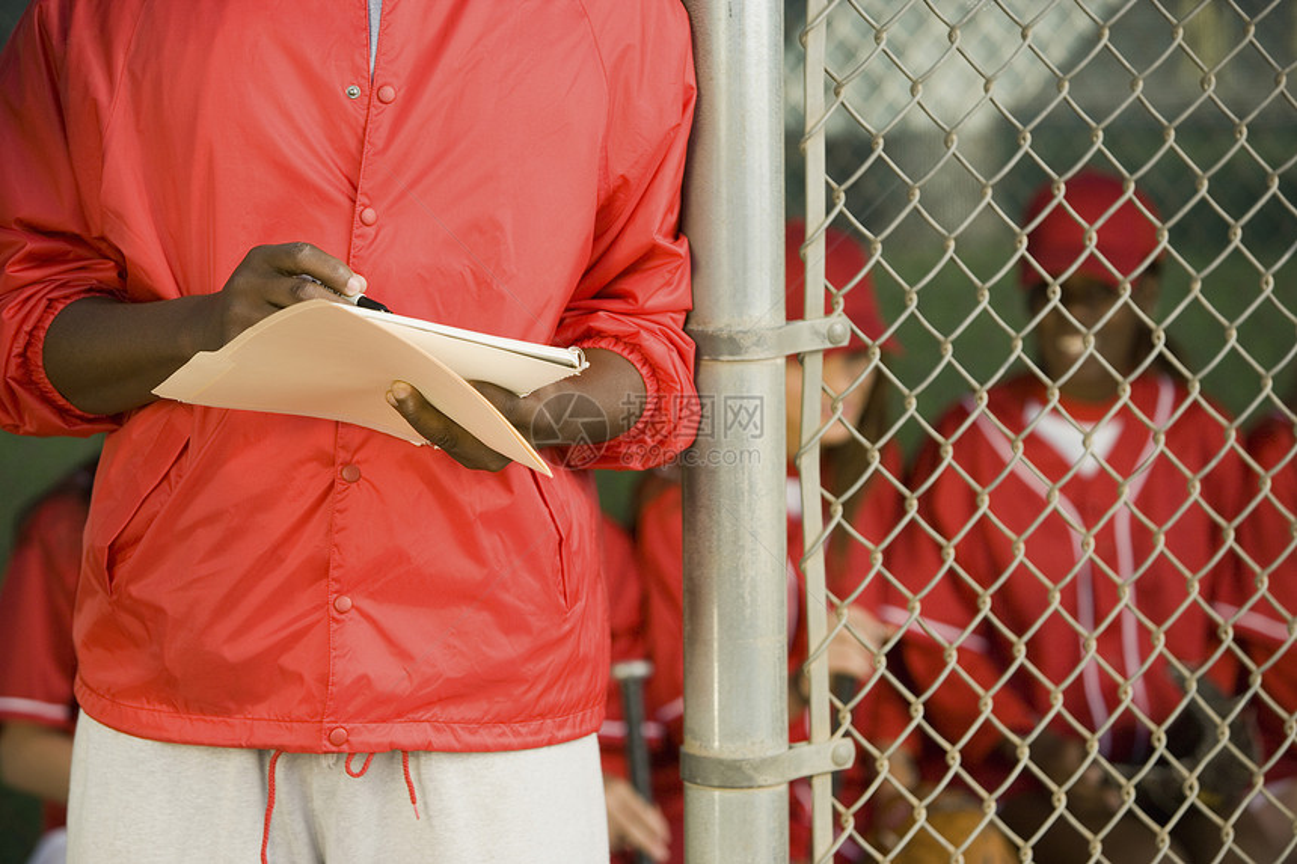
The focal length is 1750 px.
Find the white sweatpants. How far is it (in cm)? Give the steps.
Pixel: (331, 804)
Edges: (68, 804), (602, 808)
Size in pixels = √((602 − 68)² + (808 − 804)²) = 534 px
Actual size ≈ 39.9 cm
Distance from the camera = focal length × actual size ÷ size in pixels = 1750 × 39.9 ÷ 534 = 130.8 cm
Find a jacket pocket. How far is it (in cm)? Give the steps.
Pixel: (133, 484)
Edges: (95, 576), (169, 403)
Size in pixels = √((169 − 95)² + (576 − 403)²) = 188 px
Actual size ≈ 14.2 cm
Distance from the camera = focal length × actual size ÷ size in pixels = 1750 × 14.2 ÷ 188 = 132.2 cm
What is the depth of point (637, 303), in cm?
137.3
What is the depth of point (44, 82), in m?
1.343
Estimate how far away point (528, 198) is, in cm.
132.9
